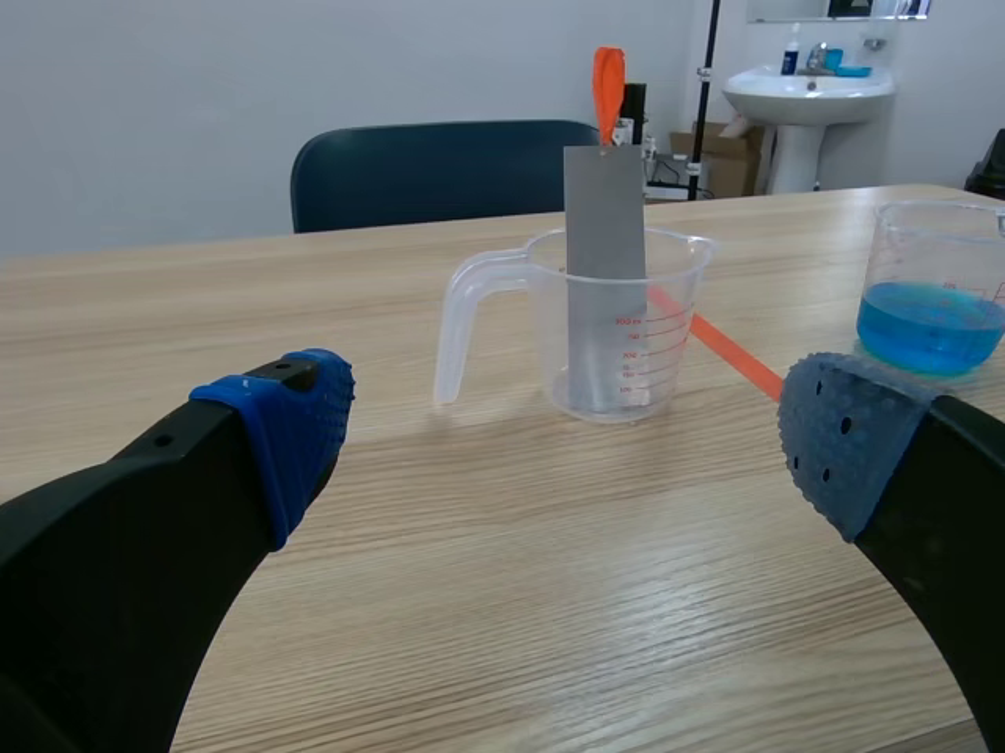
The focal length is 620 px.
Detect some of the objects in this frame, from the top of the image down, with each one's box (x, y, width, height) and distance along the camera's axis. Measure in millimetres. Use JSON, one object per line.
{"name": "dark blue bottle", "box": [780, 24, 21, 51], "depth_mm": 2463}
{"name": "orange ribbon", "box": [592, 47, 33, 99], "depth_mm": 348}
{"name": "white pedestal sink", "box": [724, 66, 171, 129], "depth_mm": 2382}
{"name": "dark blue chair", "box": [291, 121, 307, 111], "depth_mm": 795}
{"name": "cardboard box", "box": [671, 122, 94, 76], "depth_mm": 2619}
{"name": "gray metal strip", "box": [565, 146, 82, 267], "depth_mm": 343}
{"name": "clear plastic measuring cup", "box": [857, 201, 148, 174], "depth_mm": 358}
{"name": "clear plastic measuring cup", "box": [433, 229, 281, 193], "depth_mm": 294}
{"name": "orange ribbon", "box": [649, 286, 135, 116], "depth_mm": 371}

